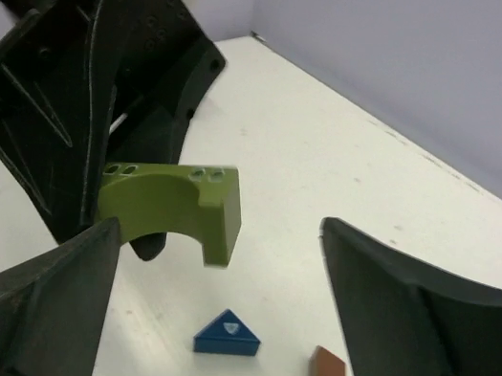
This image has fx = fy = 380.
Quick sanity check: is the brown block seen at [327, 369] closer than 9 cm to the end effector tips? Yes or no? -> no
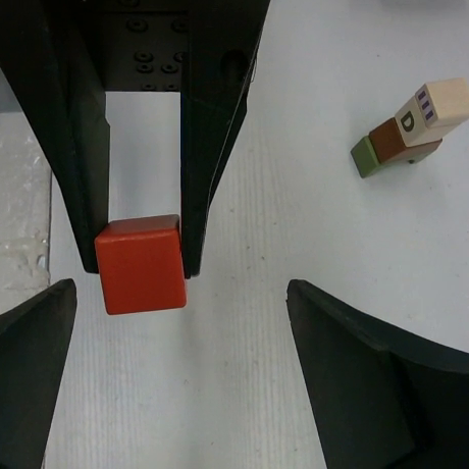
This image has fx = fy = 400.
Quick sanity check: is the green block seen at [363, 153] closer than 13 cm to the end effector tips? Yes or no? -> no
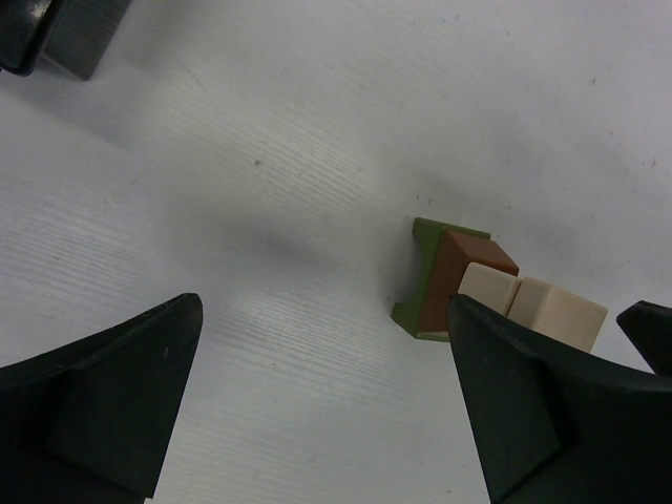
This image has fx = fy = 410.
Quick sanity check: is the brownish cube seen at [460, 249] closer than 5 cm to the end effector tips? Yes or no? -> no
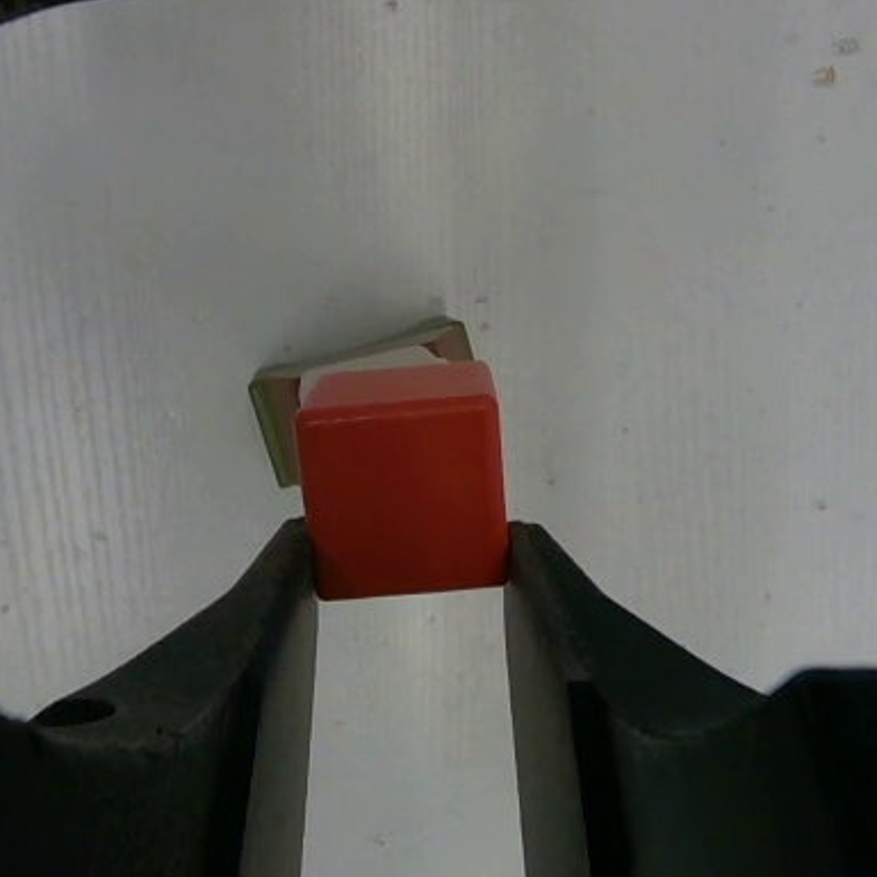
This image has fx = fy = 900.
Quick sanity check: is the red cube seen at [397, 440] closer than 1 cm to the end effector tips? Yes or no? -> no
